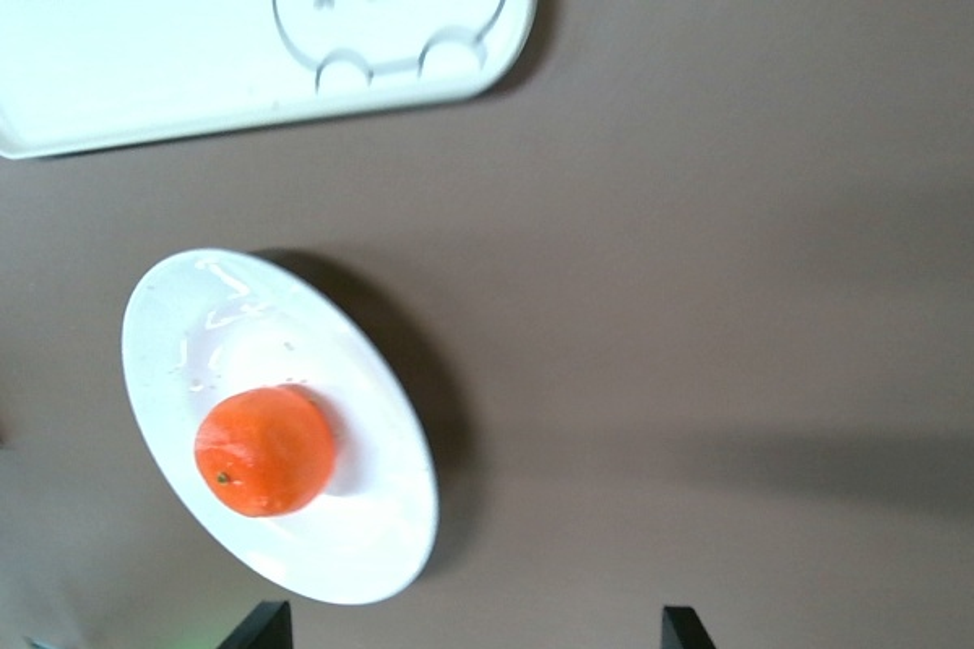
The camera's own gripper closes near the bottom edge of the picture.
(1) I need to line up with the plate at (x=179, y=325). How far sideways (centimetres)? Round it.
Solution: 18 cm to the left
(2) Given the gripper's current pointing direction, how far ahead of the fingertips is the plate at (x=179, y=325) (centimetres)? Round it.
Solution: 20 cm
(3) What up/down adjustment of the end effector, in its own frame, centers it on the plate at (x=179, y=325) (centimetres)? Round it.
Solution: 8 cm up
